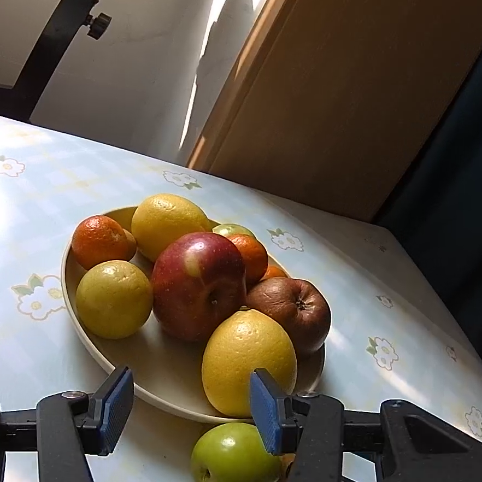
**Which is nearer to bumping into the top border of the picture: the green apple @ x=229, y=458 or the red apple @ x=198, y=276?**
the red apple

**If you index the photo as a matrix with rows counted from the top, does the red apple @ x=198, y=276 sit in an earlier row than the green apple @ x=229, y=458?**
yes

